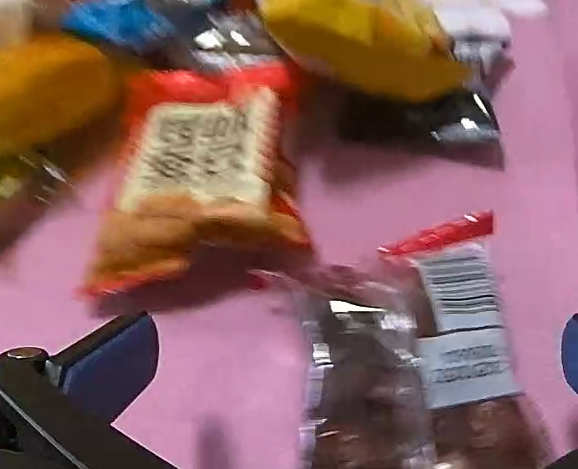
Measure how far the spot at pixel [79, 170] and the red packet at [202, 174] are from each other.
=> 83 mm
Given the red packet at [202, 174] and the spot at pixel [331, 292], return the one closer to the camera.
=> the spot at pixel [331, 292]
Is the distance from the camera to the spot at pixel [386, 457] smaller than the distance from the camera to the spot at pixel [347, 144]? Yes or no?
=> yes
